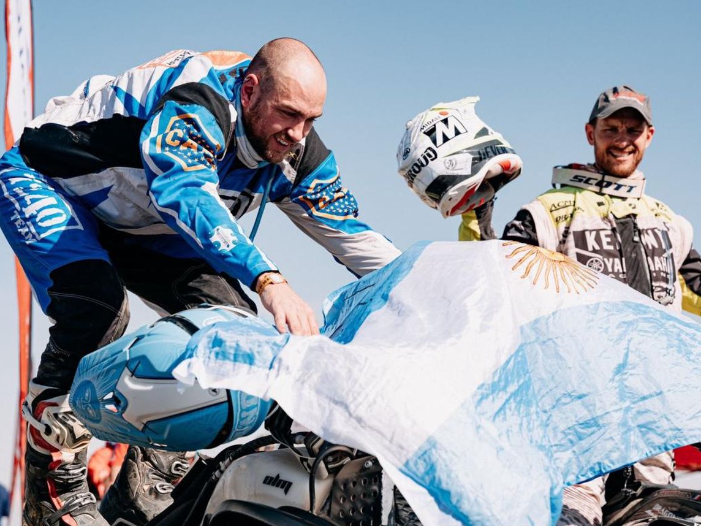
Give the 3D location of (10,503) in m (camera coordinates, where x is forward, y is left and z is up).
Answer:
(8.48, 3.10, -2.19)

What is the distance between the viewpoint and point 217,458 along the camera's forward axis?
2.18 metres

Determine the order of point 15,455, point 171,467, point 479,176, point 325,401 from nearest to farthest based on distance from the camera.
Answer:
point 325,401, point 479,176, point 171,467, point 15,455

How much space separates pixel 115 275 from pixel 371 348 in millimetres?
1428

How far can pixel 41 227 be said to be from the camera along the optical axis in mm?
2935

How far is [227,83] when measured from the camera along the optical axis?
305 centimetres

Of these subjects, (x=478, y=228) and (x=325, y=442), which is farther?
(x=478, y=228)

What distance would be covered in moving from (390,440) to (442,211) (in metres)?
1.24

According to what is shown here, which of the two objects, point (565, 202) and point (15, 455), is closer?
point (565, 202)

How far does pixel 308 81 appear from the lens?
9.30ft

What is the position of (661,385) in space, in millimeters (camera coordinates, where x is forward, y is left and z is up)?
(1729, -581, -228)

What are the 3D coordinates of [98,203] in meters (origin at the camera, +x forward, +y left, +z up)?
(3.11, 0.85, 0.20)

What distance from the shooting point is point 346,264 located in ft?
10.9

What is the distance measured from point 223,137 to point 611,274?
1522 mm

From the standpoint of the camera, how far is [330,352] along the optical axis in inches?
66.7

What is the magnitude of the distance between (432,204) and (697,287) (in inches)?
66.3

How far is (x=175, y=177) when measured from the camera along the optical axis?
8.26ft

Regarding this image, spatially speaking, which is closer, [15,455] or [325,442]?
[325,442]

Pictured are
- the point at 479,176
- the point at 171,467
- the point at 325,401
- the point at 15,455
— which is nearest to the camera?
the point at 325,401

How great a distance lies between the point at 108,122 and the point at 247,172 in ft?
1.64

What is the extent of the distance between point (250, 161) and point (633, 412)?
1.76m

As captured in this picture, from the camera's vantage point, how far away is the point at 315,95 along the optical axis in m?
2.86

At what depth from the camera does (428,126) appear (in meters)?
2.70
